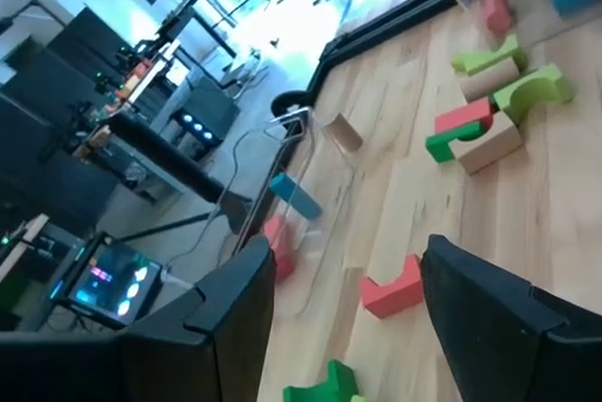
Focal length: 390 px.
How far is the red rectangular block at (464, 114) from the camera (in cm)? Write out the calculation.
Actual size ≈ 6.1 cm
Endpoints: (438, 116), (492, 113)
Apparent size = √((492 − 438)² + (116 − 113)²) = 54 px
Depth = focal length × actual size ÷ apparent size = 390 × 6.1 ÷ 54 = 44.1 cm
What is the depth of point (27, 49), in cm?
351.0
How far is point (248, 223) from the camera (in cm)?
61.4
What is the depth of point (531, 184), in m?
0.348
